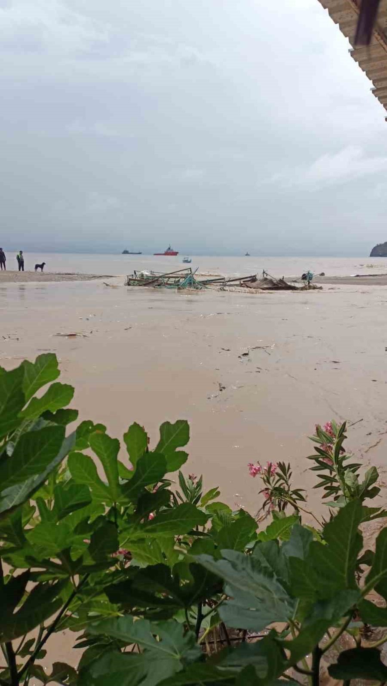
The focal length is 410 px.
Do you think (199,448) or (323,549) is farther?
(199,448)

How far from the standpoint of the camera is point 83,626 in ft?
1.83

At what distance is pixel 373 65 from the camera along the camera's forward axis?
3.94m

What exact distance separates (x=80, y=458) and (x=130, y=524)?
110 mm

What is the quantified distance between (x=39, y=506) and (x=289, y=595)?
306 millimetres

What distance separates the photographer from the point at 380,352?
7.06 meters

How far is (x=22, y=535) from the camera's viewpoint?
456 millimetres

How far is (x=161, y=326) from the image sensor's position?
9.97 m

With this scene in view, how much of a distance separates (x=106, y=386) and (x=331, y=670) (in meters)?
5.01

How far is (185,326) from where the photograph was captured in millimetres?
9781

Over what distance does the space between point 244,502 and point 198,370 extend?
10.3ft

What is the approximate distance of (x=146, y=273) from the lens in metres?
26.7

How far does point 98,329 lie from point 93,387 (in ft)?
15.0

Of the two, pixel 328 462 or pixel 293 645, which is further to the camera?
pixel 328 462

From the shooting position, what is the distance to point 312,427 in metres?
4.08

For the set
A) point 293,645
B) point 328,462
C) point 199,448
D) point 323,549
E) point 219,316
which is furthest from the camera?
point 219,316

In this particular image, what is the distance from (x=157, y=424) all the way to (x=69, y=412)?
3.71 meters

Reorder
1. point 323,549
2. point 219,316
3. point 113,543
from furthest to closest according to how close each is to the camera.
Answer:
point 219,316
point 113,543
point 323,549

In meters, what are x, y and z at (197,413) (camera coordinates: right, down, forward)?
(0.04, 0.76, 4.47)

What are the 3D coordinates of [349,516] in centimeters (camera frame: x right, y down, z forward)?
(14, 16, 38)

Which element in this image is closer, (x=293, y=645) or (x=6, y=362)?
(x=293, y=645)

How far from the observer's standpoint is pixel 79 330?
9344 millimetres

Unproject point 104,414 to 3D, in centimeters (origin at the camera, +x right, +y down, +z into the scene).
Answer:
(-95, 77, 441)
